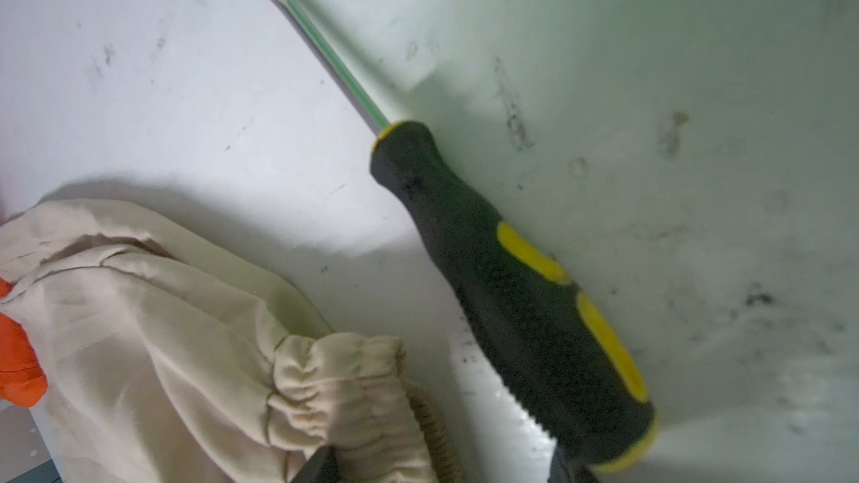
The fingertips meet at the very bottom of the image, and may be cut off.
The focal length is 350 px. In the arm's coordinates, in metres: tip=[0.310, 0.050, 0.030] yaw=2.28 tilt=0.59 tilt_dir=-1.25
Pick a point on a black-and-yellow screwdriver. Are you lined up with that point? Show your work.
Black-and-yellow screwdriver: pixel (548, 341)
Going straight down, the gripper lands at: (472, 422)
Gap right in the image ≈ 0.027 m
Gap up in the image ≈ 0.044 m
Image right, in the arm's axes = (cos(yaw), sin(yaw)) = (cos(2.28), sin(2.28)) = (-0.651, 0.759)
Image up, in the arm's axes = (-sin(yaw), cos(yaw)) = (-0.759, -0.651)
Move = gap right × image right + gap up × image up = 0.027 × (-0.651, 0.759) + 0.044 × (-0.759, -0.651) = (-0.051, -0.008) m
New position = tip + move = (0.310, 0.050) + (-0.051, -0.008) = (0.259, 0.042) m
Length of the move = √((-0.051)² + (-0.008)²) = 0.052 m
Lined up (within 0.02 m)? 0.052 ≥ 0.02, so no
